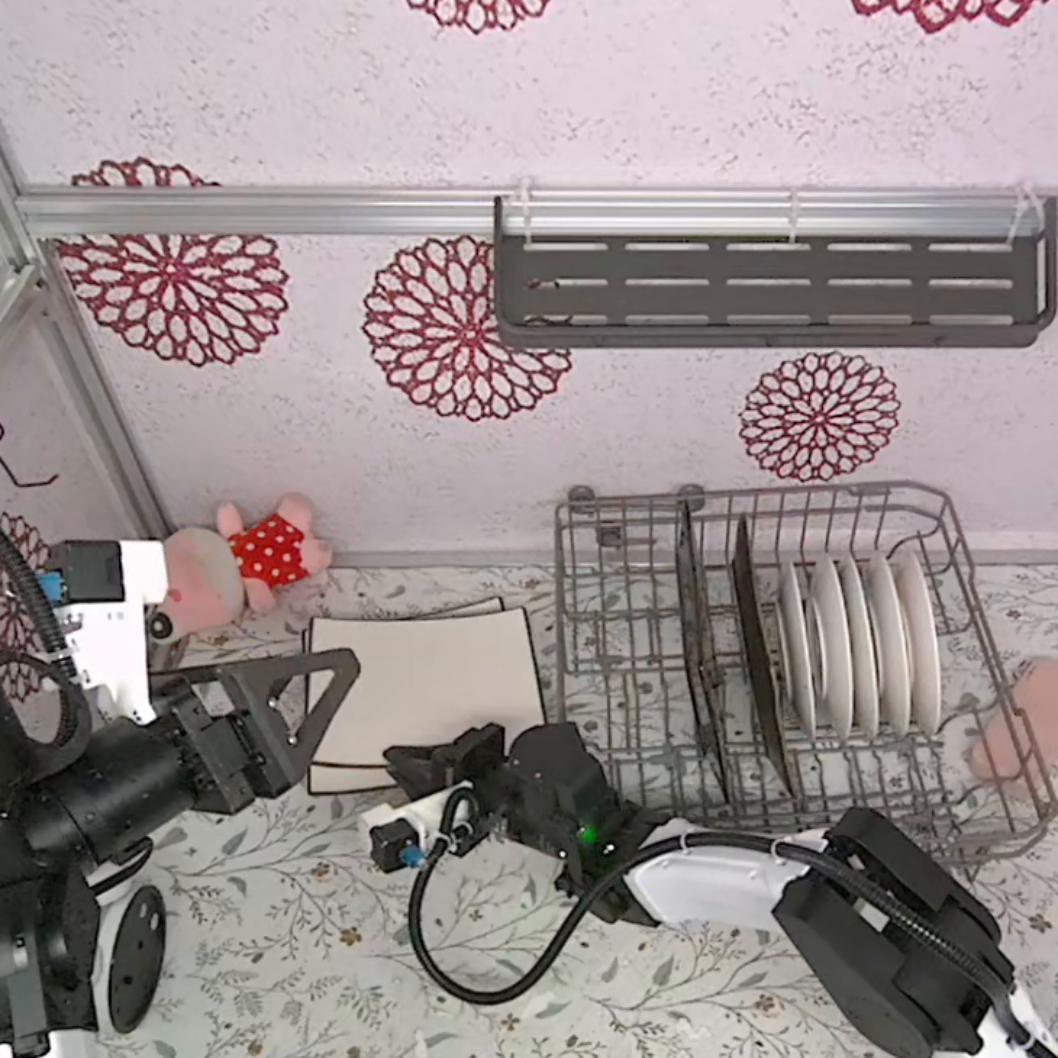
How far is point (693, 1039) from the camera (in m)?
0.89
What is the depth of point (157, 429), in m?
1.14
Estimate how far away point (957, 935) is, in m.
0.65
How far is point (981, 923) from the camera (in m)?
0.65
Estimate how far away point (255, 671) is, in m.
0.52
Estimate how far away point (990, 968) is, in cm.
64.1
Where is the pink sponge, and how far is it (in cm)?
(1050, 693), 109.6 cm
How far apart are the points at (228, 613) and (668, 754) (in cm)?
49.7
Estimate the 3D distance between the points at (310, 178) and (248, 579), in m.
0.42
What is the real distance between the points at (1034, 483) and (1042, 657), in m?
0.20
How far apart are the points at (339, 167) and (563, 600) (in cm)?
46.9
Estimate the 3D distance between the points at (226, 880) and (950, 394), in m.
0.86
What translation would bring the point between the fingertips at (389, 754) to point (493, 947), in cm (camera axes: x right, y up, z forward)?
9.1, -16.8, -0.2
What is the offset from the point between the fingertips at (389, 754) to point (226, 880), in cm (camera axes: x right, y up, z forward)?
-15.6, -11.8, 3.8
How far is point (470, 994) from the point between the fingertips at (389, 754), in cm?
23.0
